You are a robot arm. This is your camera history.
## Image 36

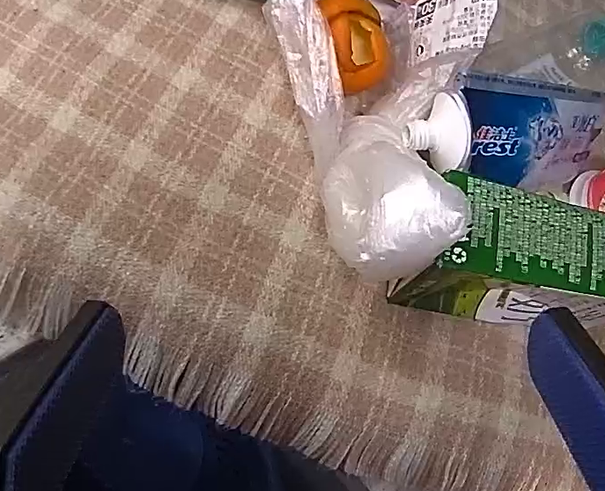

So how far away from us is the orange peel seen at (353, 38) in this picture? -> 242 millimeters
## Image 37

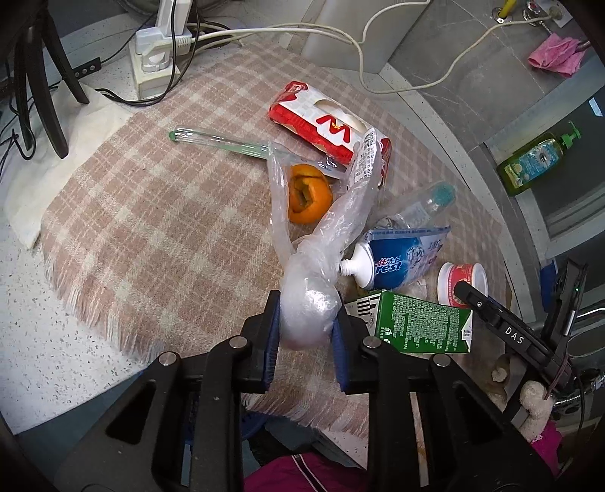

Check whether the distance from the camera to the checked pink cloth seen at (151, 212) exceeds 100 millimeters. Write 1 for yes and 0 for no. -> 1
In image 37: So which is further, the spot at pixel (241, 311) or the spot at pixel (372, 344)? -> the spot at pixel (241, 311)
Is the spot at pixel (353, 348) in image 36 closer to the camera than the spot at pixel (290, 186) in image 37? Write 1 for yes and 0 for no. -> 0
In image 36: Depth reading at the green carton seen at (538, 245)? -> 196 millimeters
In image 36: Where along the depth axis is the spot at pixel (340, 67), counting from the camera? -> 239 millimeters
